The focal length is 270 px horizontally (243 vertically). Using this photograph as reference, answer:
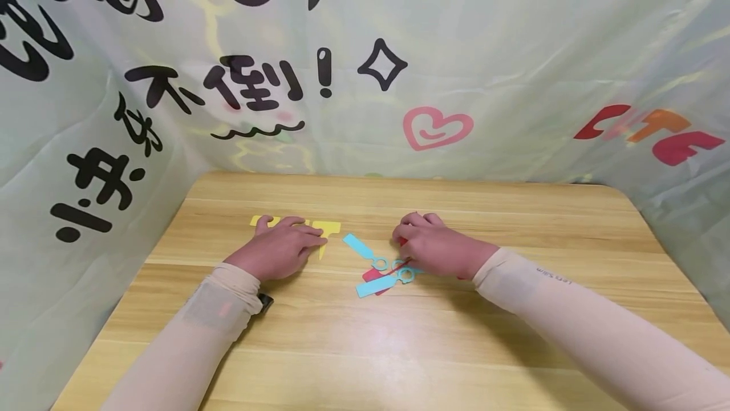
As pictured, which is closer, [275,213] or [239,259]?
[239,259]

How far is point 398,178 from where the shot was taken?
25.48 inches

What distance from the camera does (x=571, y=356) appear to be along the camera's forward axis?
1.003 feet

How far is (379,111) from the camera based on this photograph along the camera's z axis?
0.465 m

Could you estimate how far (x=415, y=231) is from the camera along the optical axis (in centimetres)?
43.5

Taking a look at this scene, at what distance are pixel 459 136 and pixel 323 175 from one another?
1.048 feet

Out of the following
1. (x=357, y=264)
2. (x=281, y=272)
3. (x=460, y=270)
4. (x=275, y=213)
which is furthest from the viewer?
(x=275, y=213)

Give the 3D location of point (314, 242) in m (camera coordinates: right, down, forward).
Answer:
(-0.082, 0.073, 0.476)

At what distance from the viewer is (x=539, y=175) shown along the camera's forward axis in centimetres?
61.5

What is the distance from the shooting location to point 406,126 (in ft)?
1.589

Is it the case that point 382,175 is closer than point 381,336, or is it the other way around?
point 381,336

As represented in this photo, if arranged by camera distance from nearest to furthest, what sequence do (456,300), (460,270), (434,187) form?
(460,270), (456,300), (434,187)

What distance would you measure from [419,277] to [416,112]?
12.59 inches

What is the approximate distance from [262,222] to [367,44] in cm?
35.0

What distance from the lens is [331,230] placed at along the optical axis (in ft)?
1.790

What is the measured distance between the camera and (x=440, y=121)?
1.525 ft

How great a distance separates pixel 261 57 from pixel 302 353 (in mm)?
486

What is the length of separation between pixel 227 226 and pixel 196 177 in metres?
0.183

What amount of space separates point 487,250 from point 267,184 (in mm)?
487

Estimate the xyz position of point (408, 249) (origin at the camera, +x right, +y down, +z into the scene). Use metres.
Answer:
(0.077, 0.079, 0.431)

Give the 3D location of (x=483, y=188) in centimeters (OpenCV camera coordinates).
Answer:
(28.7, -4.4, 62.1)

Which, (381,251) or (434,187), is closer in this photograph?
(381,251)

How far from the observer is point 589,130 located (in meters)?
0.483
